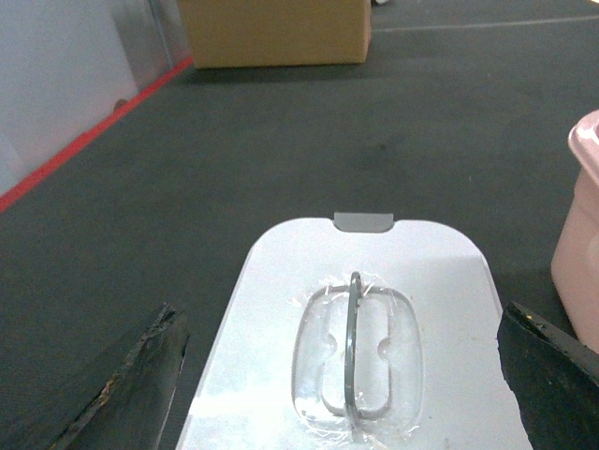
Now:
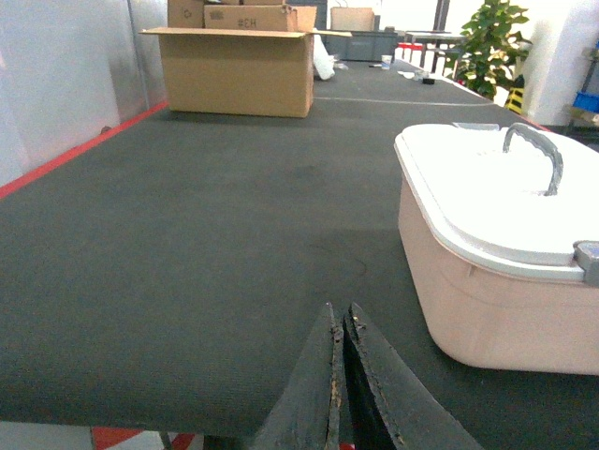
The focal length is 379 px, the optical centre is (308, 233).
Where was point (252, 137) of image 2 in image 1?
[297, 100]
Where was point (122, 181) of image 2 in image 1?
[128, 189]
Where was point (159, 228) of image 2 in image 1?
[170, 279]
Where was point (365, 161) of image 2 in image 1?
[459, 130]
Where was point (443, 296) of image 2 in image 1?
out of view
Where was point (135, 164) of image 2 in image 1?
[148, 158]
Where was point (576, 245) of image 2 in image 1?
out of view
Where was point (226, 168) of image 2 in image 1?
[264, 156]
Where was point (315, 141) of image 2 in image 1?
[382, 99]
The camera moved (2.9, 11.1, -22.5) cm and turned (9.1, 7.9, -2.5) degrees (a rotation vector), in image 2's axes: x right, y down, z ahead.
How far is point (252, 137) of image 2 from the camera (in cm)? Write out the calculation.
Match in image 1: (297, 100)
Lens distortion: small
With the camera's turn undone = (297, 100) rotated by (-9.1, -7.9, 2.5) degrees = (250, 162)
Shift in y = 162 − 137 = 25 px
Pixels from centre = 162 − 233 = -71 px
Depth = (focal length × move down − pixels from centre × move ahead) ÷ shift = (379 × 11.1 − (-71) × (-22.5)) ÷ 25 = (4206.9 − 1597.5) ÷ 25 = 2609.4 ÷ 25 = 104.4 cm
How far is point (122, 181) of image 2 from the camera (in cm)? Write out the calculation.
Match in image 1: (128, 189)
Lens distortion: small
With the camera's turn undone = (128, 189) rotated by (-9.1, -7.9, 2.5) degrees = (62, 239)
Shift in x = 62 − 122 = -60 px
Pixels from centre = 62 − 308 = -246 px
Depth = (focal length × move right − pixels from centre × move ahead) ÷ shift = (379 × 2.9 − (-246) × (-22.5)) ÷ (-60) = (1099.1 − 5535) ÷ (-60) = -4435.9 ÷ (-60) = 73.9 cm
